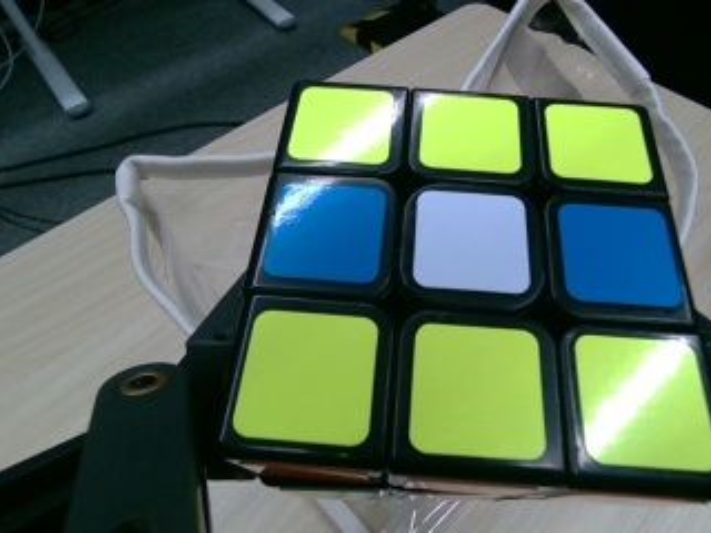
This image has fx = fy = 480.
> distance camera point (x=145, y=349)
Around 35.0 cm.
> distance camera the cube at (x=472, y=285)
Around 7.1 cm.
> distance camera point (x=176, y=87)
Around 161.0 cm.
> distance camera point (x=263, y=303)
Around 7.2 cm.
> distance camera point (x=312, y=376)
Around 6.6 cm.
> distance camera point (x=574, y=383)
Around 6.3 cm.
